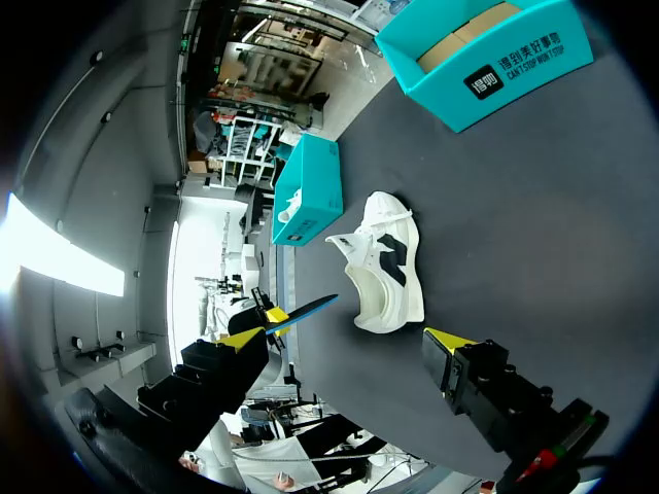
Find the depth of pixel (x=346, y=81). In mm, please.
2506
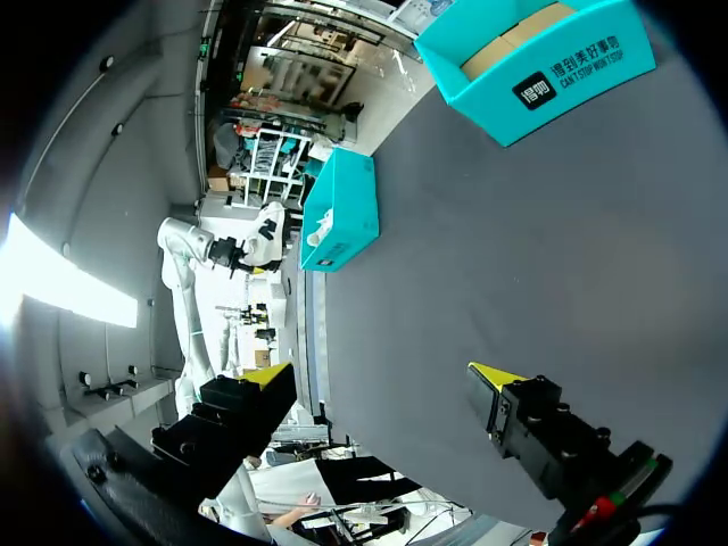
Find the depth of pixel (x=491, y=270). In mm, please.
347
